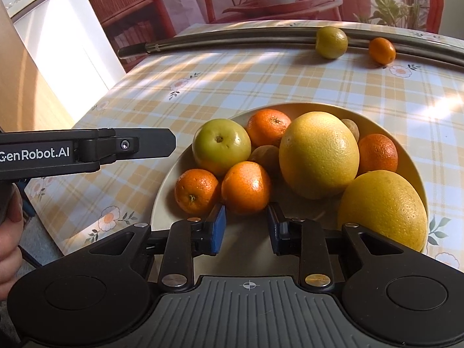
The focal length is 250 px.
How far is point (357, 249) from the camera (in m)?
0.069
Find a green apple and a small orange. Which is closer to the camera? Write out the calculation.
Green apple: pixel (221, 144), depth ≈ 18.5 cm
Small orange: pixel (382, 50), depth ≈ 26.3 cm
Depths: 18.5 < 26.3
Closer to the camera: green apple
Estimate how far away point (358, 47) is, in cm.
31.0
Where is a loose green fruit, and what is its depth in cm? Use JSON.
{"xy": [331, 42], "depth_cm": 28.6}
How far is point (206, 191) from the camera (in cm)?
17.6
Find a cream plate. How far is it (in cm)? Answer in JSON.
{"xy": [409, 166], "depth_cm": 14.8}
